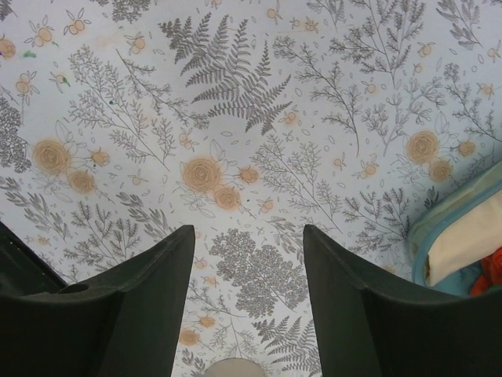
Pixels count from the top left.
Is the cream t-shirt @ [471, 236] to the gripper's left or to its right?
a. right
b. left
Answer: a
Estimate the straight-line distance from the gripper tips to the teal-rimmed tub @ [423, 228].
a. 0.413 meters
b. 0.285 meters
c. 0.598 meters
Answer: b
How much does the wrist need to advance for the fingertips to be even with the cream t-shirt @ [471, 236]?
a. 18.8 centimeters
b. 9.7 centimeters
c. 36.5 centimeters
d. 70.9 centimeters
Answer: b
